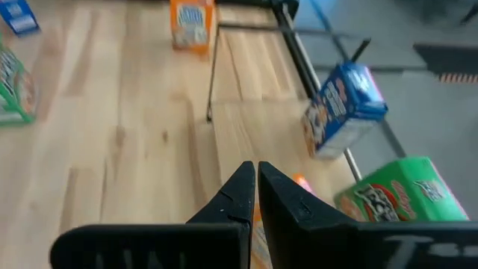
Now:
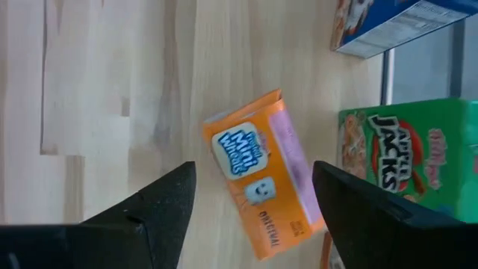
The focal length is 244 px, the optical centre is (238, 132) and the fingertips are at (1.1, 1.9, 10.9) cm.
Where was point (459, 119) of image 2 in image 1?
[401, 170]
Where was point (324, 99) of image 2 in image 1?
[321, 191]
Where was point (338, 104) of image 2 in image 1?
[330, 193]
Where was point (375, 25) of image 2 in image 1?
[331, 135]
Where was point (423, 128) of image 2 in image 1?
[387, 183]
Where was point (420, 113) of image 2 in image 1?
[381, 175]
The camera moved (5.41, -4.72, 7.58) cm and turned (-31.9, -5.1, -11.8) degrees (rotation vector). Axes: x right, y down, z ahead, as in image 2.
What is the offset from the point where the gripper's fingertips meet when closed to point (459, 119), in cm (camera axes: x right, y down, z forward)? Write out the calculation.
Match in image 1: (401, 170)
Lens distortion: small
With the camera's turn undone = (401, 170) rotated by (31.9, 5.1, 11.8) degrees = (443, 68)
Shift in y = 68 - 119 = -51 px
Pixels from centre = 68 - 132 = -64 px
Depth = (focal length · move down - pixels from centre · move ahead) / shift = (244 · (-4.72) - (-64) · 7.58) / (-51) = (-1151.68 - (-485.12)) / (-51) = -666.56 / (-51) = 13.1 cm
Right of the camera ≈ 12.1 cm
Down from the camera ≈ -0.7 cm
Offset = (right, down, depth) - fingertips = (12.1, -0.7, 13.1) - (1.1, 1.9, 10.9) = (11.0, -2.6, 2.2) cm
Would closing now pinch that exact spot? no
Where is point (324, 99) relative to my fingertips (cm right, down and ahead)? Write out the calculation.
Match in image 1: (321, 191)
Lens distortion: small
With the camera's turn undone = (321, 191) rotated by (31.9, 5.1, 11.8) degrees = (347, 71)
Shift in y = 71 - 99 = -28 px
Pixels from centre = 71 - 132 = -61 px
Depth = (focal length · move down - pixels from centre · move ahead) / shift = (244 · (-4.72) - (-61) · 7.58) / (-28) = (-1151.68 - (-462.38)) / (-28) = -689.3 / (-28) = 24.6 cm
Right of the camera = (x - centre x) · depth / focal length = (324 - 238) · 24.6 / 244 = 8.7 cm
Down from the camera = (y - centre y) · depth / focal length = (99 - 132) · 24.6 / 244 = -3.3 cm
Offset = (right, down, depth) - fingertips = (8.7, -3.3, 24.6) - (1.1, 1.9, 10.9) = (7.6, -5.2, 13.7) cm
Would closing now pinch that exact spot? no
